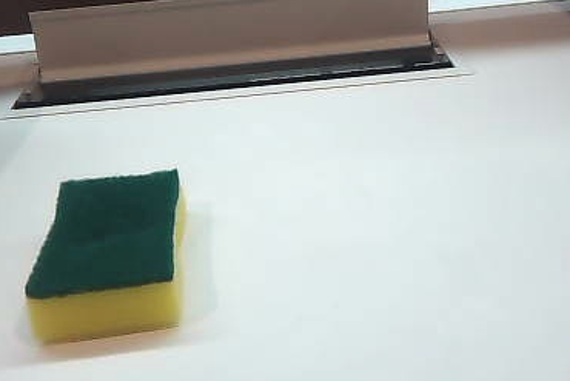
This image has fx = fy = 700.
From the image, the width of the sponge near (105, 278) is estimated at 0.07m.
